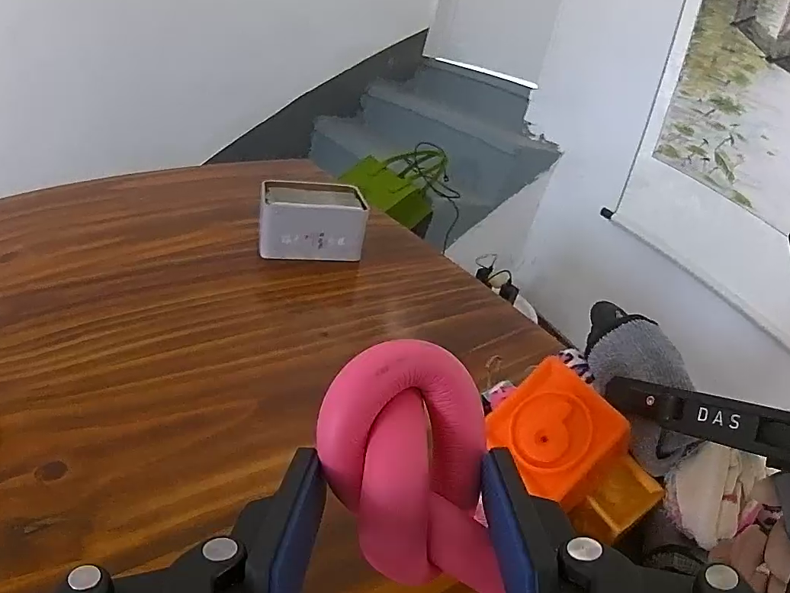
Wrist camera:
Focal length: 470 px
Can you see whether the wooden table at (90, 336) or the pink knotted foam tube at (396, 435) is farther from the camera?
the wooden table
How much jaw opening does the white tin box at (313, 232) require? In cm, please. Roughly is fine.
11cm
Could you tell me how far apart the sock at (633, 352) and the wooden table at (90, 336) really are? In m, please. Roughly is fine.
0.39m
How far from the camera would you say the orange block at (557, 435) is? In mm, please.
194mm
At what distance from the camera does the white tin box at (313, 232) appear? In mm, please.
458mm
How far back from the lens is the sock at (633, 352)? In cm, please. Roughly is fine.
26cm
